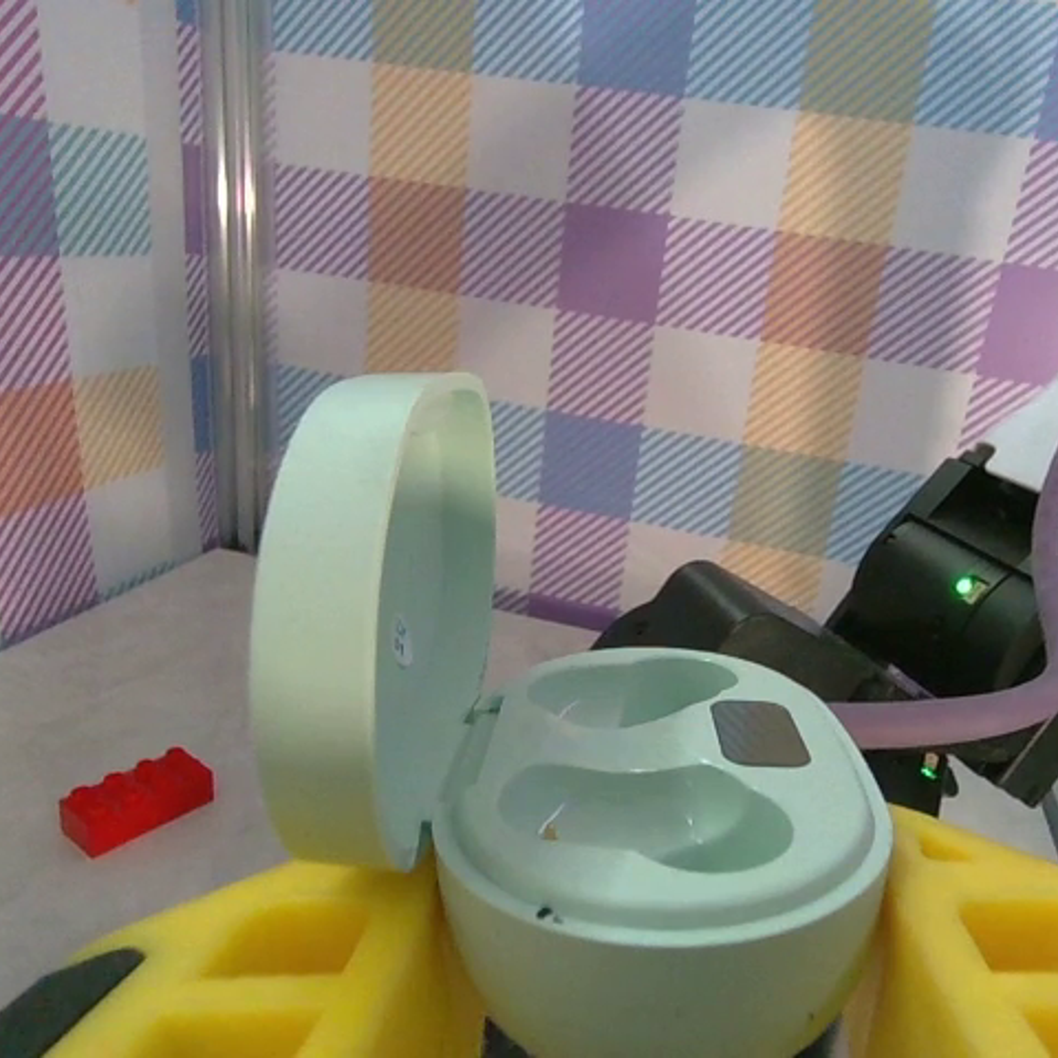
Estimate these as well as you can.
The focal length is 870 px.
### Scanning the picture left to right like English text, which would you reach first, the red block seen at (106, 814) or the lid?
the red block

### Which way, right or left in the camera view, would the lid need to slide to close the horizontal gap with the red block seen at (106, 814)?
left

